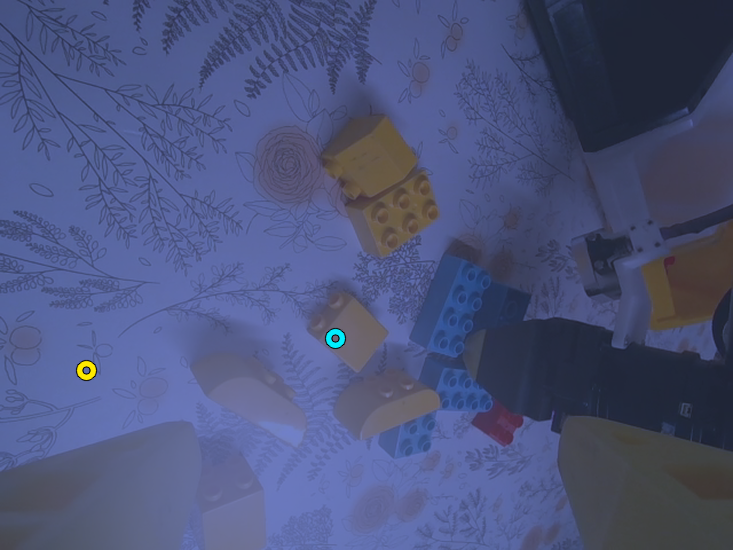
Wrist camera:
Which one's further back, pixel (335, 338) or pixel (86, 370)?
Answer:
It's pixel (335, 338).
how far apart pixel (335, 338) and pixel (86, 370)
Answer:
approx 121 mm
